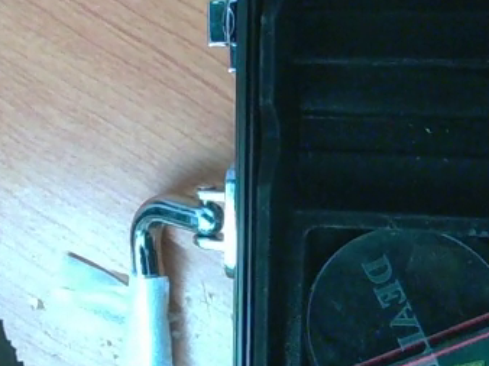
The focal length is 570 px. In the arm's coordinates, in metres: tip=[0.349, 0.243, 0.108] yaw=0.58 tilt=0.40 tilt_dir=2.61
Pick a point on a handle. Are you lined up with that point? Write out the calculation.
Handle: at (201, 214)
Where the gripper would land: (296, 239)
Offset right in the image ≈ -0.029 m
Offset up in the image ≈ 0.006 m
Image right, in the arm's axes = (cos(yaw), sin(yaw)) = (cos(0.58), sin(0.58)) = (0.836, 0.548)
Image up, in the arm's axes = (-sin(yaw), cos(yaw)) = (-0.548, 0.836)
Move = offset right × image right + offset up × image up = -0.029 × (0.836, 0.548) + 0.006 × (-0.548, 0.836) = (-0.028, -0.011) m
New position = tip + move = (0.349, 0.243) + (-0.028, -0.011) = (0.321, 0.232) m
Distance to move = √((-0.028)² + (-0.011)²) = 0.030 m
Lined up (within 0.02 m)? 0.030 ≥ 0.02, so no
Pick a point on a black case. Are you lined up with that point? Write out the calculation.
Black case: at (470, 18)
Where the gripper would land: (296, 239)
Offset right in the image ≈ 0.047 m
Offset up in the image ≈ 0.063 m
Image right, in the arm's axes = (cos(yaw), sin(yaw)) = (cos(0.58), sin(0.58)) = (0.836, 0.548)
Image up, in the arm's axes = (-sin(yaw), cos(yaw)) = (-0.548, 0.836)
Move = offset right × image right + offset up × image up = 0.047 × (0.836, 0.548) + 0.063 × (-0.548, 0.836) = (0.005, 0.078) m
New position = tip + move = (0.349, 0.243) + (0.005, 0.078) = (0.354, 0.321) m
Distance to move = √(0.005² + 0.078²) = 0.078 m
Lined up (within 0.02 m)? 0.078 ≥ 0.02, so no
